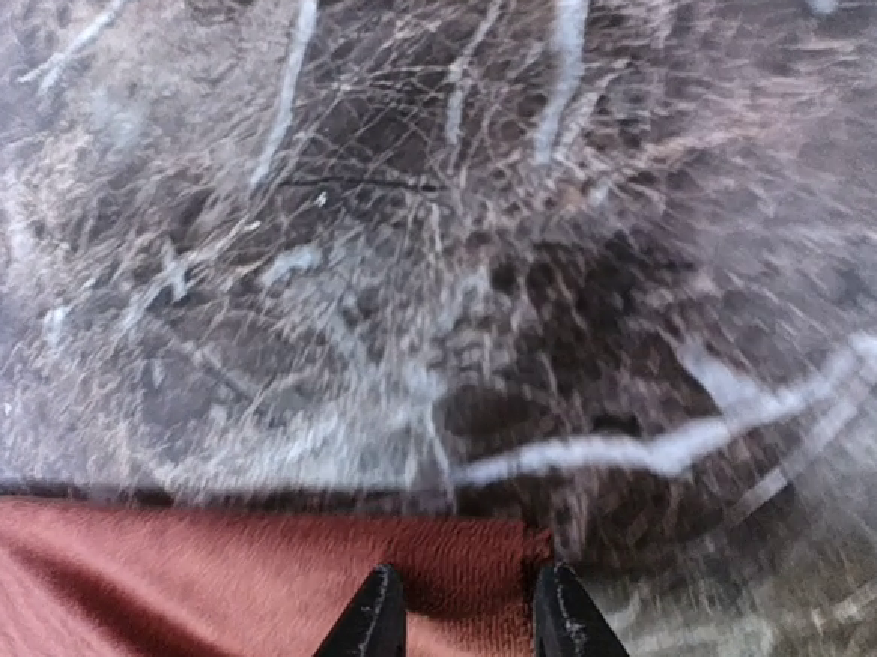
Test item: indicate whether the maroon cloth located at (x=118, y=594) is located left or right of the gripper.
left

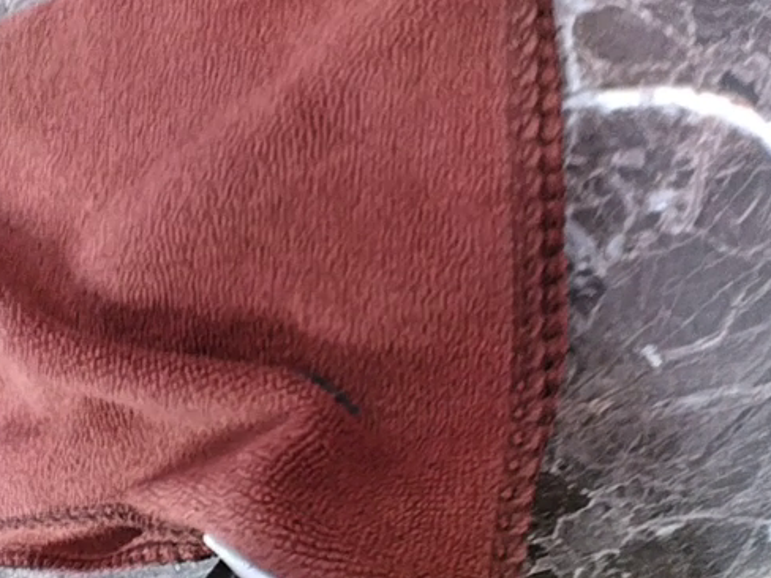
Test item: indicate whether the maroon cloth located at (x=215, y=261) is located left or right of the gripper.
left

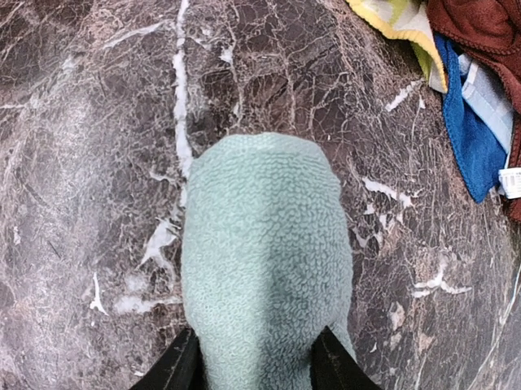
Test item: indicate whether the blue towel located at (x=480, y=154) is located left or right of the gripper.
right

